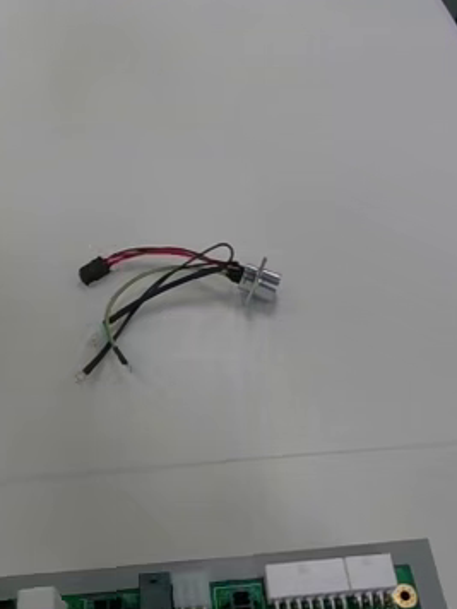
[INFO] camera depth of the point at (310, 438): 476 mm
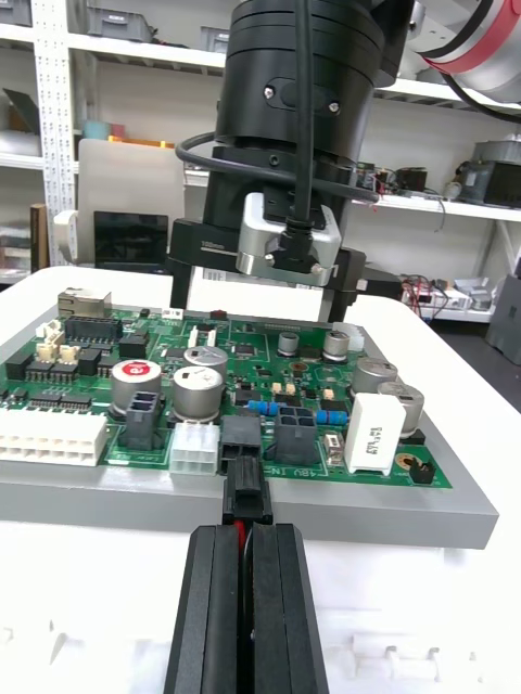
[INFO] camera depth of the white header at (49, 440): 131 mm
